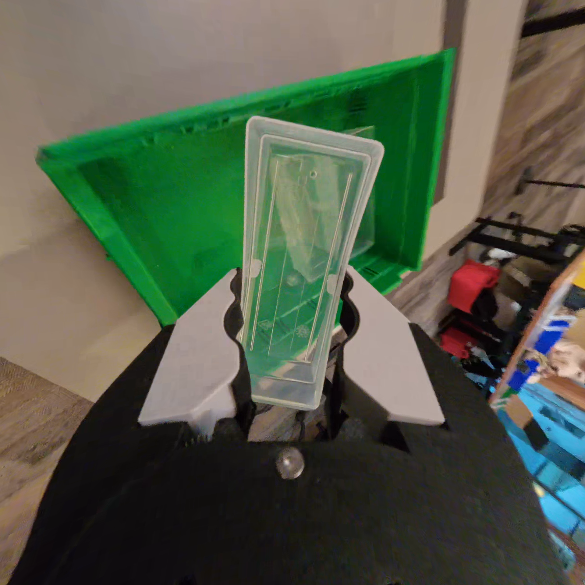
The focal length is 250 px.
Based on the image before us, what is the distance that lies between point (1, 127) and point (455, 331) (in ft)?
11.612

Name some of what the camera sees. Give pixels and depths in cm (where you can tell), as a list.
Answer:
- clear plastic drawer (304, 253)
- green bin (151, 196): 21.1 cm

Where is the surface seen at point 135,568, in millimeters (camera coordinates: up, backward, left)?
(-42, -37, 24)

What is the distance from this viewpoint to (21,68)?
14.8cm

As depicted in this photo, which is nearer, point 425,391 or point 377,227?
point 425,391

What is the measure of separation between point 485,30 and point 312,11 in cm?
29.4

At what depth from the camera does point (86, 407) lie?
0.970 meters

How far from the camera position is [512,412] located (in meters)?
2.616

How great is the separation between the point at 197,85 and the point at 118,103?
0.199 feet

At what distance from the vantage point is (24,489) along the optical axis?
3.237ft

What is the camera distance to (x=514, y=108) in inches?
65.47

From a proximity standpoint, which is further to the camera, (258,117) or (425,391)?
(258,117)

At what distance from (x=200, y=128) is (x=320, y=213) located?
0.366 feet

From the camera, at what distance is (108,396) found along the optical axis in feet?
0.214

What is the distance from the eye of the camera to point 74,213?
0.620 ft

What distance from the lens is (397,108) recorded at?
24.0cm

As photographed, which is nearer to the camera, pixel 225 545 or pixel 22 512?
pixel 225 545

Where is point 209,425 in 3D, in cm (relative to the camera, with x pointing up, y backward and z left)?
(-3.6, -6.6, 2.2)
